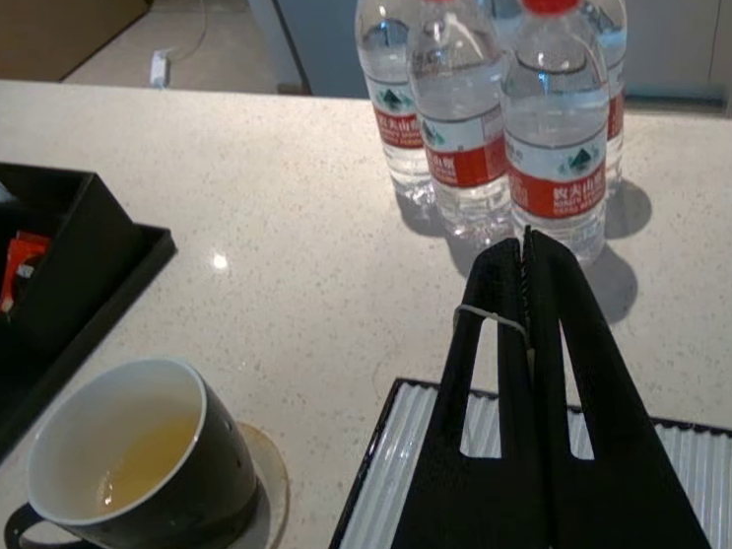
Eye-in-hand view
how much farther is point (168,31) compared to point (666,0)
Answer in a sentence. That's about 1302 millimetres.
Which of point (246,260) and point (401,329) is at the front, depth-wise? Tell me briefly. Point (401,329), it seems.
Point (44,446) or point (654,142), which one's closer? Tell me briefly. Point (44,446).
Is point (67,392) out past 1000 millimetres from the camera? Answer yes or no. no
